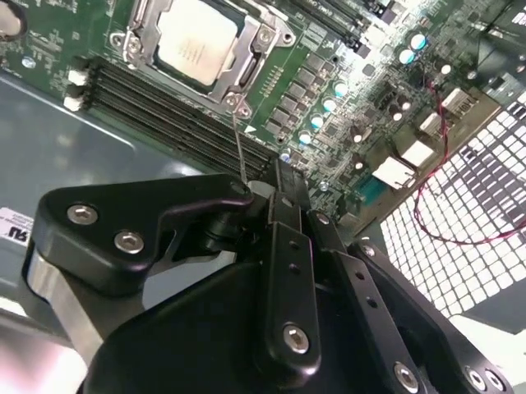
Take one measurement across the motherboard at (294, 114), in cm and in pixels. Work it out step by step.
Real size ≈ 27.1 cm
Edges: (85, 114), (494, 114)
Size in the image = 494 - 85 = 409 px
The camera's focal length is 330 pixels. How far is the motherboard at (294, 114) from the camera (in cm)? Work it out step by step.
Distance = focal length · real size / size in the image = 330 · 27.1 / 409 = 21.9 cm
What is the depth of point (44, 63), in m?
0.225
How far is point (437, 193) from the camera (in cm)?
19.3
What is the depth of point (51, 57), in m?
0.223
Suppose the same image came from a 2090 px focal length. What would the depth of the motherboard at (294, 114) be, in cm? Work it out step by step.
Distance = focal length · real size / size in the image = 2090 · 27.1 / 409 = 138.5 cm
